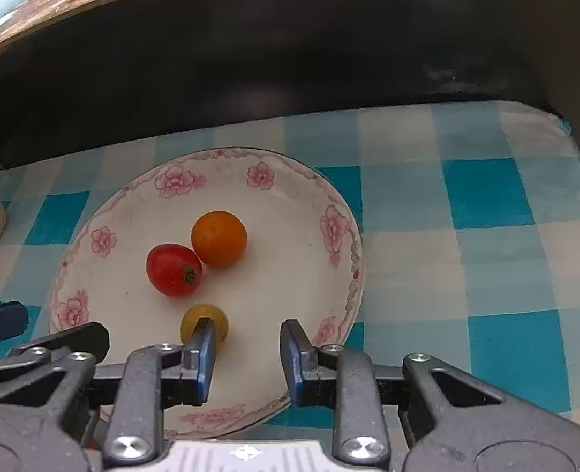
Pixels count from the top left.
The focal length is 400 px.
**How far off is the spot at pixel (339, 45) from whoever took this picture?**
247 mm

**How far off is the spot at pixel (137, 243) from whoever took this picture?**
250 mm

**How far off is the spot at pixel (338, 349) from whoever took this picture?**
106 mm

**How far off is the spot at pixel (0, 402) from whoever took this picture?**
59 mm

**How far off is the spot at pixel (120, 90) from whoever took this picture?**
282 mm

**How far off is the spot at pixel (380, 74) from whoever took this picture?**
263 mm

